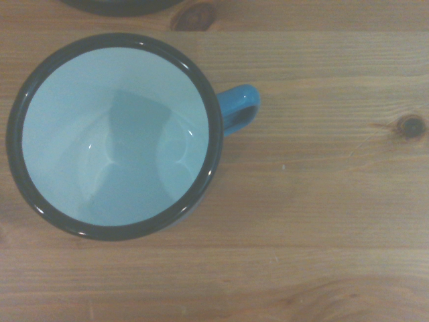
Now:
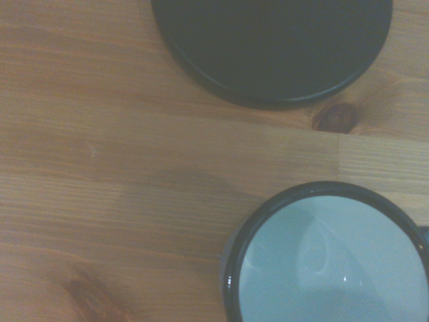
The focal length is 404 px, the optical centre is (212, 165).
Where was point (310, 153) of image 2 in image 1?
hidden
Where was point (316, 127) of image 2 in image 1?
[174, 28]
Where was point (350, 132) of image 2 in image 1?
[207, 29]
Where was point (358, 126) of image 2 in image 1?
[215, 23]
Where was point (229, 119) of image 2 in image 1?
[88, 29]
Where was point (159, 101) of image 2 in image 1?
[21, 20]
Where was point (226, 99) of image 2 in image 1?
[84, 10]
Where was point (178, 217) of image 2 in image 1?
hidden
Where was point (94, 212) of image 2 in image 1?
out of view
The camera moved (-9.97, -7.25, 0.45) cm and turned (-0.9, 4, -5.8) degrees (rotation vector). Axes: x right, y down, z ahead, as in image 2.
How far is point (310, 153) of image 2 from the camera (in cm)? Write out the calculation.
Same point in image 1: hidden, so can't triangulate
Depth by eye ≈ 25.4 cm
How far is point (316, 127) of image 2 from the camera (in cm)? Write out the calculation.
Same point in image 1: (174, 28)
Lens distortion: small
With the camera's turn undone = (174, 28) rotated by (0.9, -4, 5.8) degrees = (160, 15)
Shift in x = 160 - 316 = -156 px
Pixels from centre = 160 - 212 = -52 px
Depth = (focal length × move right - pixels from centre × move ahead) / shift = (404 × (-9.97) - (-52) × 0.45) / (-156) = (-4027.88 - (-23.4)) / (-156) = -4004.48 / (-156) = 25.7 cm
